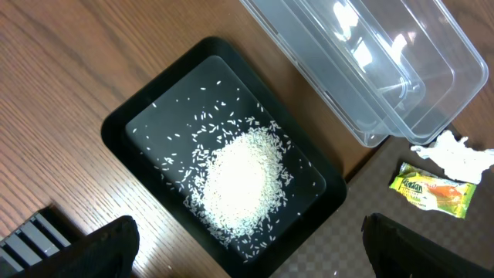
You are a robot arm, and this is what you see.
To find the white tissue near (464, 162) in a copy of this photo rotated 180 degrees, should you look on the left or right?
left
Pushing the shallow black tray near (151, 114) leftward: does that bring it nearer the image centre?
no
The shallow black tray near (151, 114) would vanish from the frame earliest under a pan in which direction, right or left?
right
